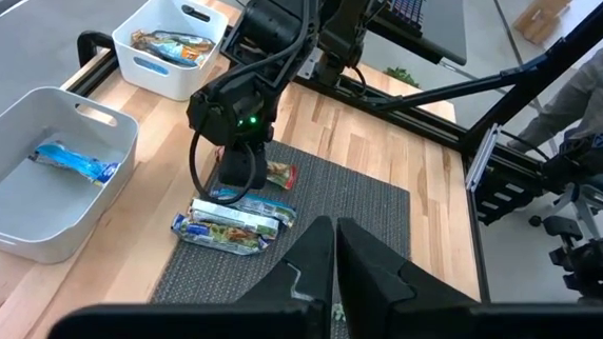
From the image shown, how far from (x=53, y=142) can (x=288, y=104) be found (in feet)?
1.308

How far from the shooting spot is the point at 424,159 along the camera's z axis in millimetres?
733

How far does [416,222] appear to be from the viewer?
62.2 centimetres

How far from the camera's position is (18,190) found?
42.8cm

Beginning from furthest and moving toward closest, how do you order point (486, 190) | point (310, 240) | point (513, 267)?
point (513, 267) > point (486, 190) > point (310, 240)

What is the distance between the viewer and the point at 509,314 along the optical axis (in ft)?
0.113

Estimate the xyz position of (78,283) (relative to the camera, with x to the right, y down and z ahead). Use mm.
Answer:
(-260, 133, 395)

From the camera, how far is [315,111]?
0.708m

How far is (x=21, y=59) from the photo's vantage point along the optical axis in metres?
1.555

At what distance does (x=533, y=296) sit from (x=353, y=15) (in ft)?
5.984

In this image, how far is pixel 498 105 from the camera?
695 millimetres

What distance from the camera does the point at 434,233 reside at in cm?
62.2

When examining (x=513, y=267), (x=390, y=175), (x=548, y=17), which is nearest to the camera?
(x=390, y=175)

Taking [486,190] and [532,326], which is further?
[486,190]

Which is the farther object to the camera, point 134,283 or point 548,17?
point 548,17

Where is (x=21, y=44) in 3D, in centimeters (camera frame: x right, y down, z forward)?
(-132.0, -58.9, 160.3)

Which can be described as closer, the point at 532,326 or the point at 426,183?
the point at 532,326

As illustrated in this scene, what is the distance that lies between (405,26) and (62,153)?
83.2 cm

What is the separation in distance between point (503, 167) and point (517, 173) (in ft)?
0.129

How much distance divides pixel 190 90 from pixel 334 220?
336 millimetres

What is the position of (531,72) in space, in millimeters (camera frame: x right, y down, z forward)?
(426, -180, 623)

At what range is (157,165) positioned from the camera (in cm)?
51.7

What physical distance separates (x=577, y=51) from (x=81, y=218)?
78.4cm
